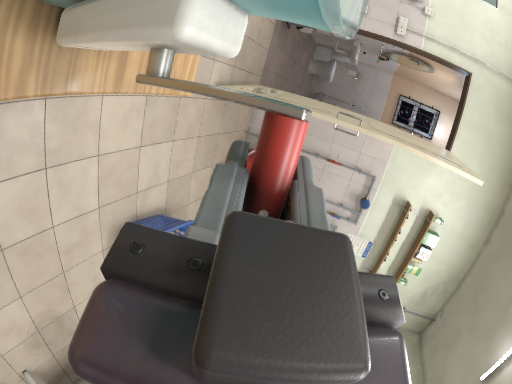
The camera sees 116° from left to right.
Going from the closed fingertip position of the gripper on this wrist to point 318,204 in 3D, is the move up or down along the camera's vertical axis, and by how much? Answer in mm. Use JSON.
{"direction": "down", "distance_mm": 22}

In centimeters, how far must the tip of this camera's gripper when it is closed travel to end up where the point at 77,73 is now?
22.7

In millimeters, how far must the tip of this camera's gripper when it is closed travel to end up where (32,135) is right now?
1069

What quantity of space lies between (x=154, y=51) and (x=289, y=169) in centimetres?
10.3

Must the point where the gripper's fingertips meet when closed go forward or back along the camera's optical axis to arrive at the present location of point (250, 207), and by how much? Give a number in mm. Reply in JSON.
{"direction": "back", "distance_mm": 31}

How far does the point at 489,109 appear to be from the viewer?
1.638 metres

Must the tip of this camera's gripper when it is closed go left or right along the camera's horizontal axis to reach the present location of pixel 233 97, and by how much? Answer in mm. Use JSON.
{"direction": "left", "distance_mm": 18}

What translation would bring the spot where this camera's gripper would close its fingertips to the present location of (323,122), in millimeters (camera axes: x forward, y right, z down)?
(2214, 659, -671)

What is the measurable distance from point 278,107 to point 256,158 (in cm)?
2.7

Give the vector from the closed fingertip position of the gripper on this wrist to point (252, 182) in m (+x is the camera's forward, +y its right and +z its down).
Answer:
(-0.034, -0.009, 0.011)

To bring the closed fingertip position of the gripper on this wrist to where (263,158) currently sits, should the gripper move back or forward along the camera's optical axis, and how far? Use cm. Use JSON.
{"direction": "back", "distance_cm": 4.1}

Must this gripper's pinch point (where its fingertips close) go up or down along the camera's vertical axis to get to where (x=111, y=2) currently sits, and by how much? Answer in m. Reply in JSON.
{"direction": "up", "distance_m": 0.094}

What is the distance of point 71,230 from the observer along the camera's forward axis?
1.047 metres

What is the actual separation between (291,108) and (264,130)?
0.017 m

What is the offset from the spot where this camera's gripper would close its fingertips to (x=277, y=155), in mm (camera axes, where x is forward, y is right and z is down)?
(-44, 2, -1)

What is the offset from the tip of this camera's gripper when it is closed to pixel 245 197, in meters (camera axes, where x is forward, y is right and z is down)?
(-0.028, -0.013, 0.019)

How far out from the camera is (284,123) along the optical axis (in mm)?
108

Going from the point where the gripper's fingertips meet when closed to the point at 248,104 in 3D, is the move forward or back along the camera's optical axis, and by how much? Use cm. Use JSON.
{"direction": "back", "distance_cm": 4.5}

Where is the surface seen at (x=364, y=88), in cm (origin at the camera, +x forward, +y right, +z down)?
(426.9, 208.4, -198.8)

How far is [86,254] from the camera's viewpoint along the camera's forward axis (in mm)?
1186
